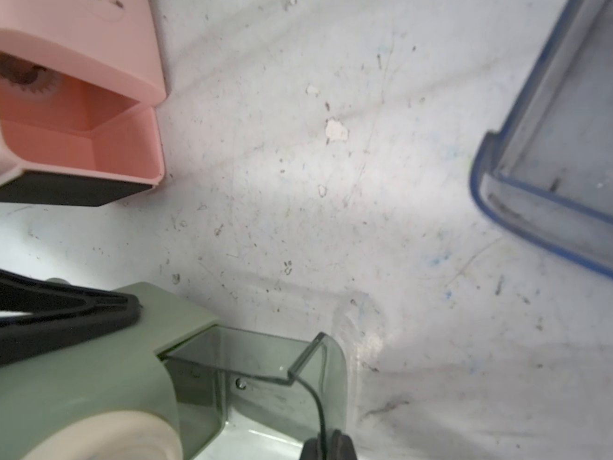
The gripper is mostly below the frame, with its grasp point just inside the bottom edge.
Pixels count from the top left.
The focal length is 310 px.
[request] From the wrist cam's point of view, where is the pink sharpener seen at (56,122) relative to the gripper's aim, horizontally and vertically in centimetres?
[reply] left 12.5; up 8.3
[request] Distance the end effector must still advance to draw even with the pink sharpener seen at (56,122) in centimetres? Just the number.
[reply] 9.3
